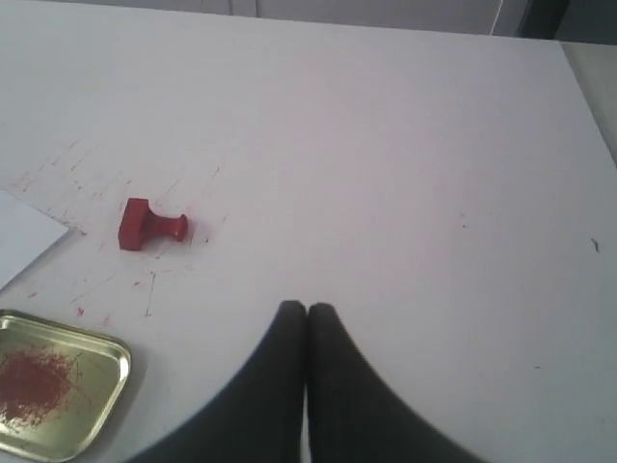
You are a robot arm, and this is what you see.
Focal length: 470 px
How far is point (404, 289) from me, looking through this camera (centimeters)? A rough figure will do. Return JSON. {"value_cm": 37}
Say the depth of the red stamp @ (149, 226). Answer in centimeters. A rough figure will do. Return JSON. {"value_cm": 40}
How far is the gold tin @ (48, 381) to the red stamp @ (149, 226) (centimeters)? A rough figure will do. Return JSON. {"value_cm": 14}
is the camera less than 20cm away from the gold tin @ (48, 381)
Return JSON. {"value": false}
